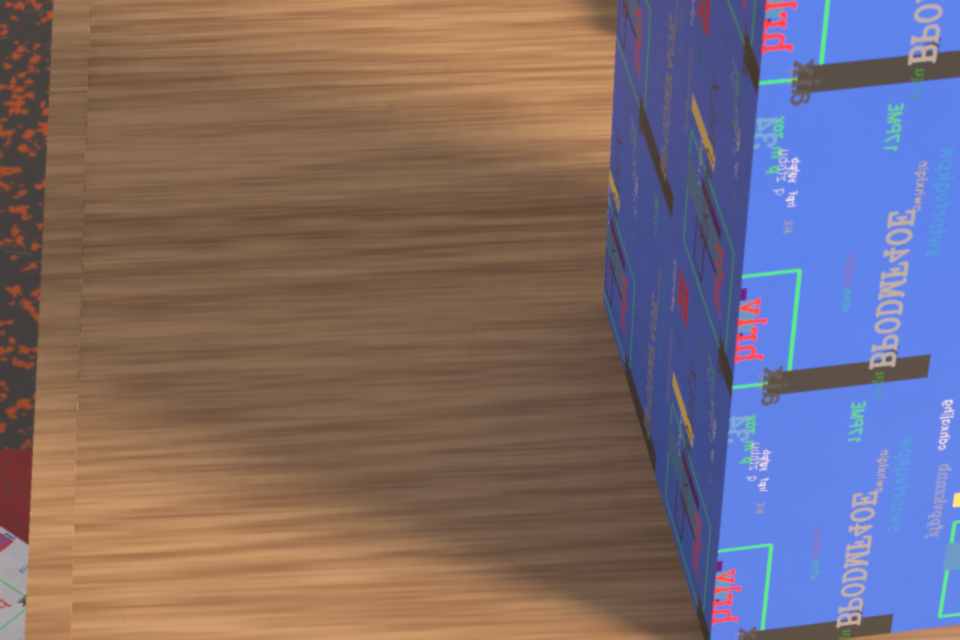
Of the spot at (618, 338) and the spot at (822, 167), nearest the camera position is the spot at (822, 167).
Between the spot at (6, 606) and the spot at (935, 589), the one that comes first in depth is the spot at (935, 589).
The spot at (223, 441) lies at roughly 23.6 inches from the camera.
